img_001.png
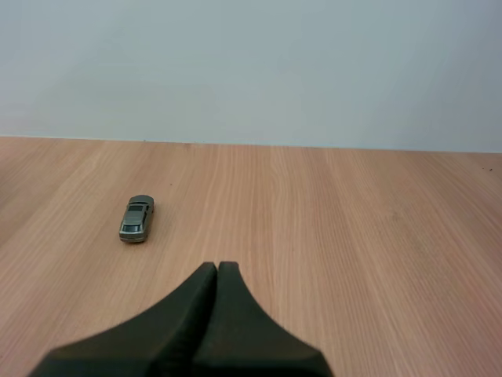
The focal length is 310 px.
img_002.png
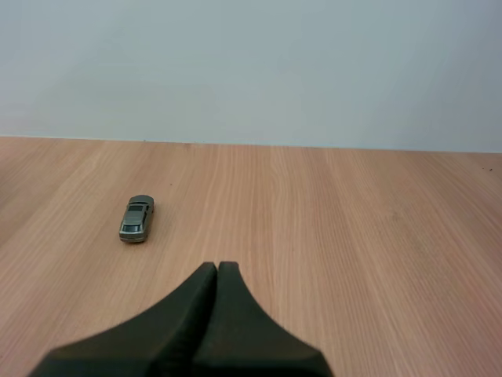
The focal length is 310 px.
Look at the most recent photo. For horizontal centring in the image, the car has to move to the right.
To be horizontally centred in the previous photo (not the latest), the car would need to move right.
